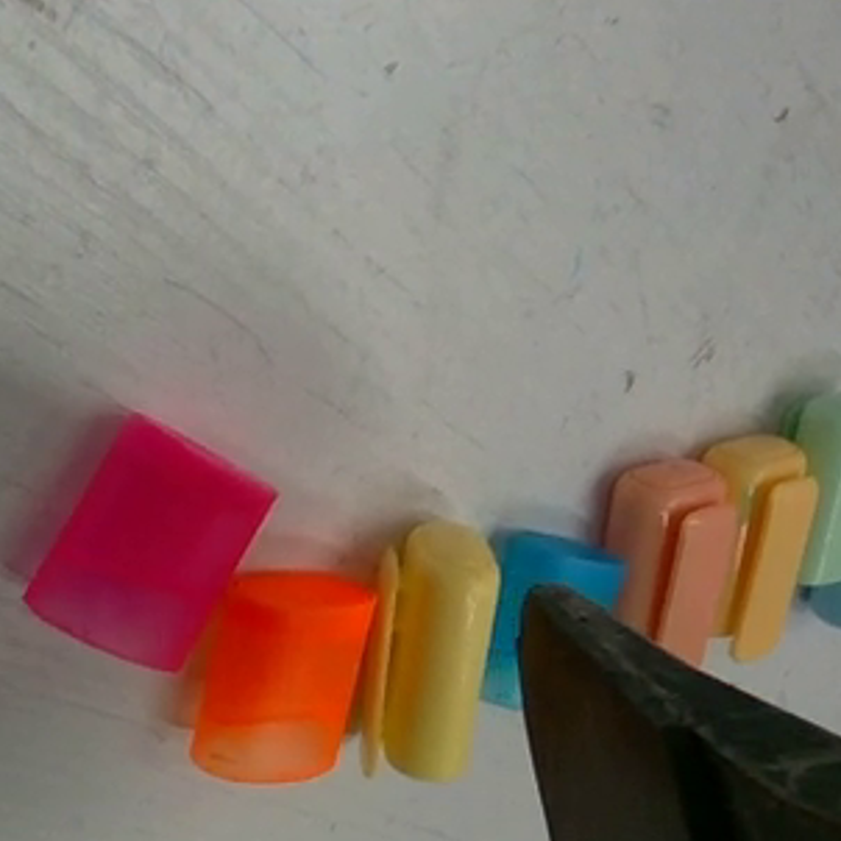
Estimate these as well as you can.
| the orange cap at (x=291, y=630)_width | 2.4 centimetres. |
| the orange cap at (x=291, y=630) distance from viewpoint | 16.7 centimetres. |
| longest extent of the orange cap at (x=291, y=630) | 3.4 centimetres. |
